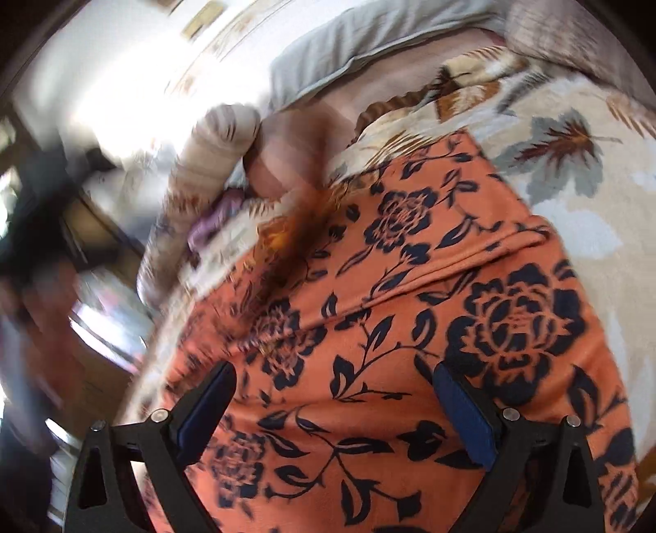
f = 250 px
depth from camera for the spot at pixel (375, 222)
22.0 cm
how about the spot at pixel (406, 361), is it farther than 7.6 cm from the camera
yep
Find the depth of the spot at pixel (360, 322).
17.1 cm
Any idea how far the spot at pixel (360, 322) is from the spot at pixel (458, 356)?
7.4 cm
